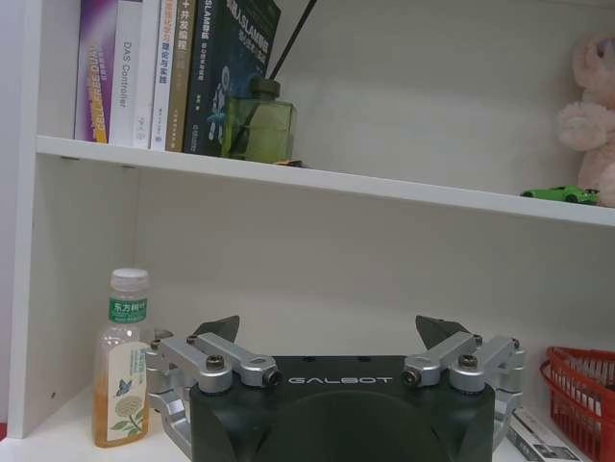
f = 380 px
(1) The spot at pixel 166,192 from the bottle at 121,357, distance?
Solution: 0.304 m.
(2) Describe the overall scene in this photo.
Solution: A robot gripper faces a white shelving unit. The upper shelf holds a row of books, a green glass container, a toy car and a pink plush toy. The lower level has a drink in a plastic container and a red basket.
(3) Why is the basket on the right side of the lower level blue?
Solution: The basket isn't blue; it is red.
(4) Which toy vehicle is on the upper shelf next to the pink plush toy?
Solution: Car
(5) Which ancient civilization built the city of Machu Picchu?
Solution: The Inca
